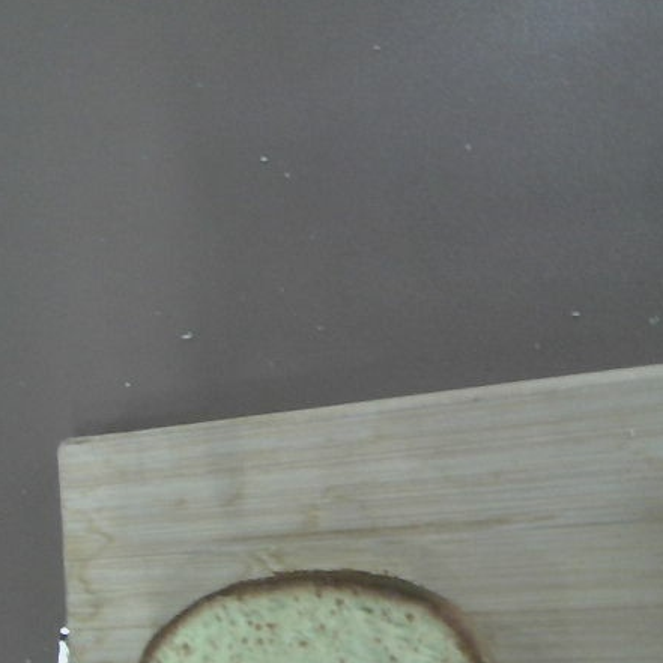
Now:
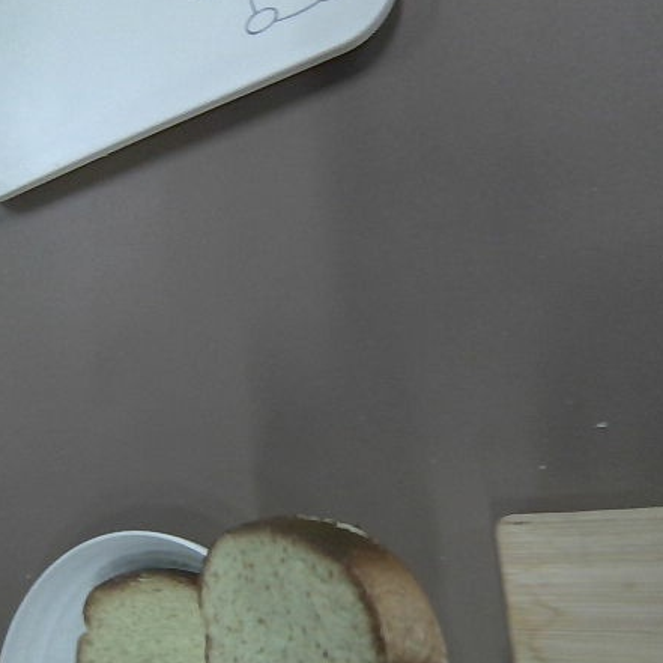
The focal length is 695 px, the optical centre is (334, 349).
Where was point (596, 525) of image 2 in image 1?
[152, 439]
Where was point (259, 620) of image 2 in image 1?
out of view
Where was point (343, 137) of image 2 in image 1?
out of view
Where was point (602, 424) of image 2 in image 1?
[186, 336]
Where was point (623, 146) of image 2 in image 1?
[221, 43]
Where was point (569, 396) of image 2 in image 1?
[155, 307]
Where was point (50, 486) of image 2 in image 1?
out of view
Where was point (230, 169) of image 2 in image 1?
out of view
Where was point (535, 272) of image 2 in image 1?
[132, 175]
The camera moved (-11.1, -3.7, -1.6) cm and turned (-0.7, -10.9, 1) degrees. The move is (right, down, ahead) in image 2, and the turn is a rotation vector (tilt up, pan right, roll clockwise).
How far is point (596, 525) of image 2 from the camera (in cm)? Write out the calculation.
In image 1: (152, 439)
Lens distortion: small
Without the rotation = (152, 439) rotated by (0.7, 10.9, -1) degrees = (290, 430)
Parallax in x = 290 - 596 = -306 px
Pixels from centre = 290 - 334 = -44 px
Depth = (focal length * move right - pixels from centre * move ahead) / parallax = (695 * (-11.1) - (-44) * (-1.6)) / (-306) = (-7714.5 - 70.4) / (-306) = -7784.9 / (-306) = 25.4 cm
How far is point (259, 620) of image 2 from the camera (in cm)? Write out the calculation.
In image 1: out of view, so can't triangulate
Depth ≈ 17.7 cm
